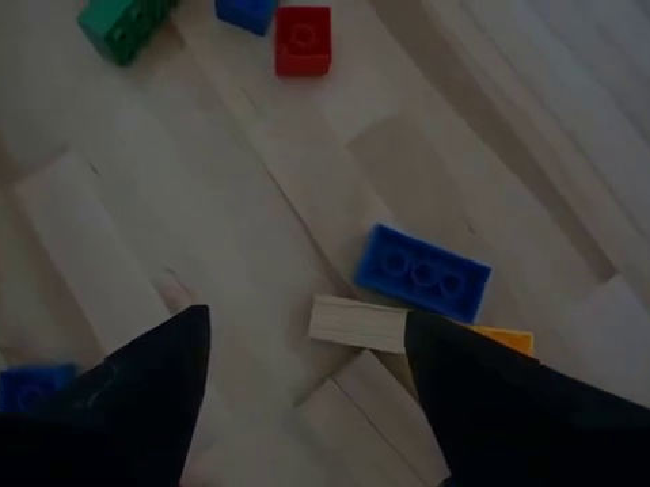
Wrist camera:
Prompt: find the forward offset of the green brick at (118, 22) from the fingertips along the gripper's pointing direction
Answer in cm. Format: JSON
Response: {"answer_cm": 17.2}

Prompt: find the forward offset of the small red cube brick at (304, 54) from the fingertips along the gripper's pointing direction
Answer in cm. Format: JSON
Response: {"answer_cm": 17.6}

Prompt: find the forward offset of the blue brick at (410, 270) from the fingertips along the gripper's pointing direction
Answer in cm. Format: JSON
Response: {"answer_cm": 12.1}

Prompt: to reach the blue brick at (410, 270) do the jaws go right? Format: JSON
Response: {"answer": true}

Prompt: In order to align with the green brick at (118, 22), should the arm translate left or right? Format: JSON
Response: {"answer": "left"}

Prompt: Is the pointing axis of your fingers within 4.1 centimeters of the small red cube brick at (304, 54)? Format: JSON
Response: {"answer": false}

